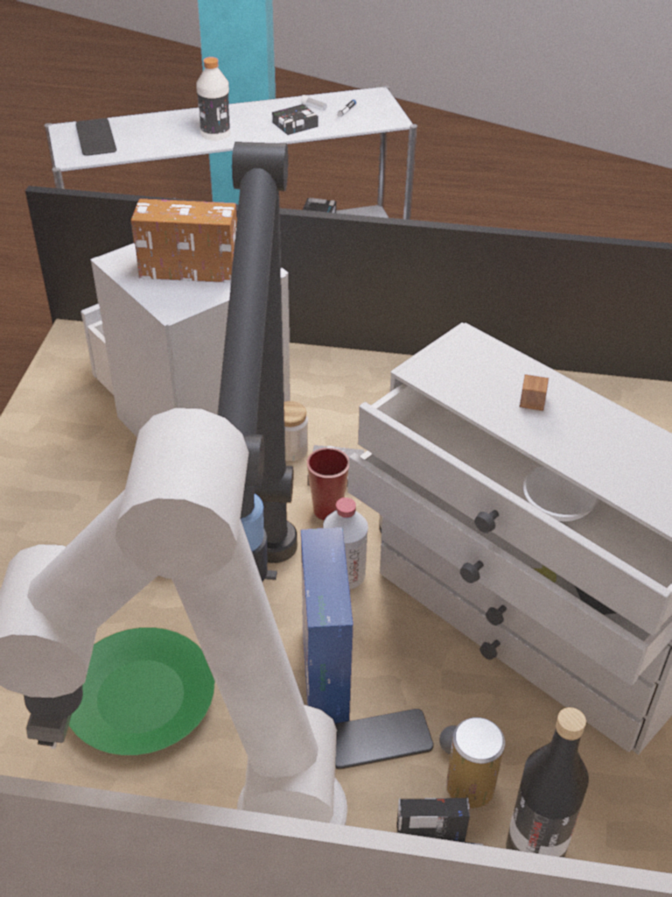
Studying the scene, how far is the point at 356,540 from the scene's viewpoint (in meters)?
1.646

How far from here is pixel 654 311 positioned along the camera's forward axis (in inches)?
78.87

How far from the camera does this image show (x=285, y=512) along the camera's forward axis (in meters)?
1.712

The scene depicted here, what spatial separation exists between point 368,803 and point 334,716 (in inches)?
5.20

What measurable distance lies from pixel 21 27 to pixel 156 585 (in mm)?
4362

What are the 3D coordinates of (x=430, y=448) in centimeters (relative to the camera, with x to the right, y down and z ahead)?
(12.0, -0.1, 137.3)

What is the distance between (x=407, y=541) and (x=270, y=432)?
0.868 ft

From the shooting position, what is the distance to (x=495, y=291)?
2.026 meters

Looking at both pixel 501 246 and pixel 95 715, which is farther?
pixel 501 246

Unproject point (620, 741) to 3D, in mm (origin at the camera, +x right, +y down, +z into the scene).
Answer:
(395, 405, 1501)

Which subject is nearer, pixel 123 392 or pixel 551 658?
pixel 551 658

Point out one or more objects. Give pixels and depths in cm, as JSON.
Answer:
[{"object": "plate", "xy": [143, 691], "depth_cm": 157.0}, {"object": "bottle", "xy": [550, 792], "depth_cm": 124.7}]

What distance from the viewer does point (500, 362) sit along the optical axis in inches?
58.60

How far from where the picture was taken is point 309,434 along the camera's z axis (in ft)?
6.506

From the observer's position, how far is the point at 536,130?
448.9 centimetres

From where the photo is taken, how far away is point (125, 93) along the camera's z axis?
4.734 m

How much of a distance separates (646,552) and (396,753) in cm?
44.7

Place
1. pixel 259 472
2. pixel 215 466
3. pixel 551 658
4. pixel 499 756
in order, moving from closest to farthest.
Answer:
pixel 215 466, pixel 259 472, pixel 499 756, pixel 551 658
